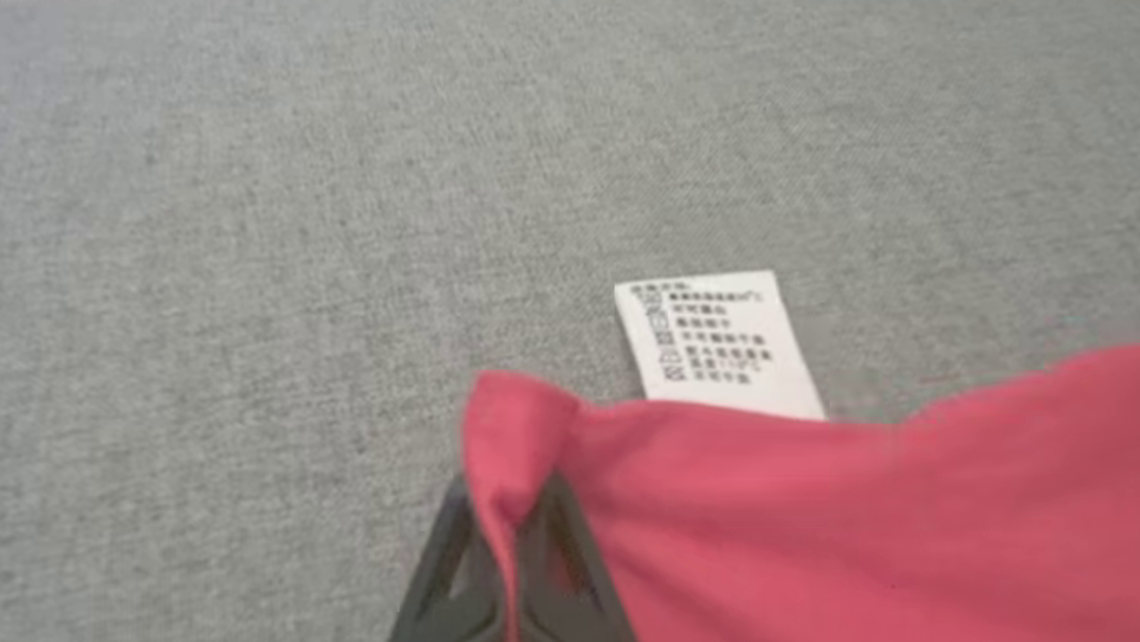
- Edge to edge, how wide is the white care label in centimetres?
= 2.4
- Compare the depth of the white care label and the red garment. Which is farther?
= white care label
